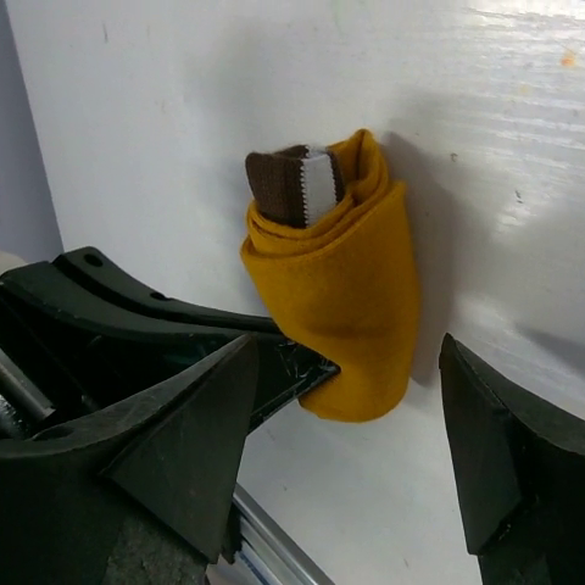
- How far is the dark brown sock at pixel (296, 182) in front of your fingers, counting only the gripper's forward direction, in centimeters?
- about 3.1 centimeters
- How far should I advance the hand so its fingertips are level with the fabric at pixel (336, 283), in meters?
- about 0.017 meters
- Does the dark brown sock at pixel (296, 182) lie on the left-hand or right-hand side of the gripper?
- left
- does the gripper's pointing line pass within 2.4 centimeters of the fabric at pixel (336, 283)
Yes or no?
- yes
